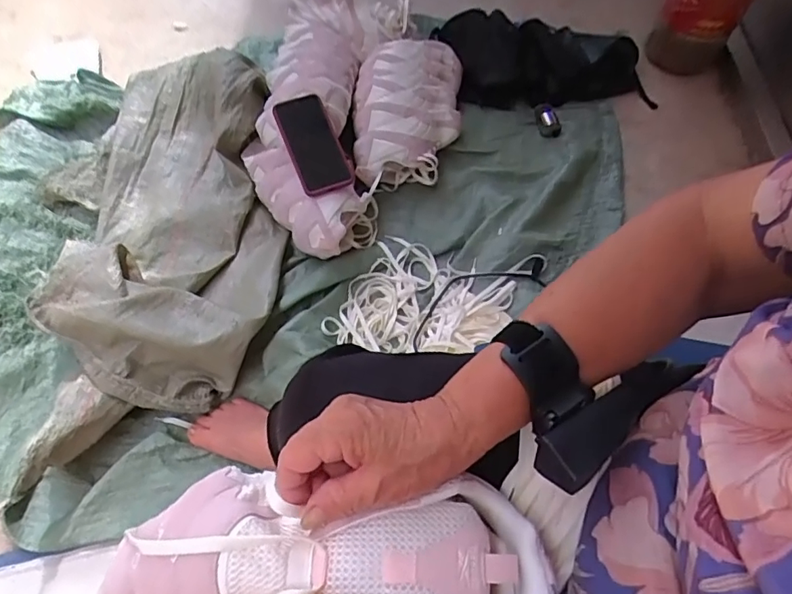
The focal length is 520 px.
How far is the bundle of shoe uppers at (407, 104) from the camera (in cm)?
102.0
